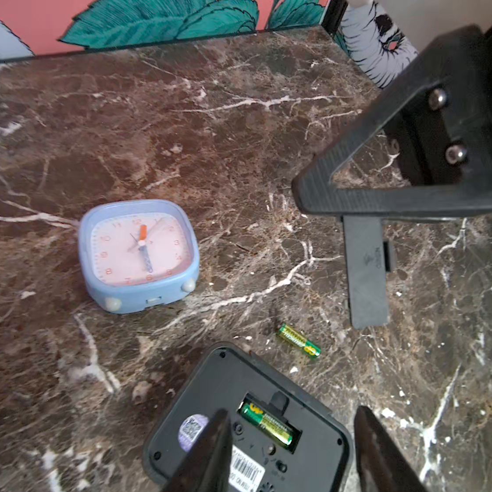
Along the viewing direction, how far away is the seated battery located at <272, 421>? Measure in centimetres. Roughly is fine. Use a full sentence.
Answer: In camera coordinates, the seated battery located at <272, 421> has a depth of 24 centimetres.
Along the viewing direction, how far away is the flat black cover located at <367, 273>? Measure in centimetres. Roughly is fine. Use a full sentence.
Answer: In camera coordinates, the flat black cover located at <367, 273> has a depth of 13 centimetres.
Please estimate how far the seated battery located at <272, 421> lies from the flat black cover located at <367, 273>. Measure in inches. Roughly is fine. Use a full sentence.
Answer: From the seated battery located at <272, 421> to the flat black cover located at <367, 273> it is 7 inches.
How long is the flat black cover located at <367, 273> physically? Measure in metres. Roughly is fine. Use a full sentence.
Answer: From one end to the other, the flat black cover located at <367, 273> is roughly 0.04 metres.
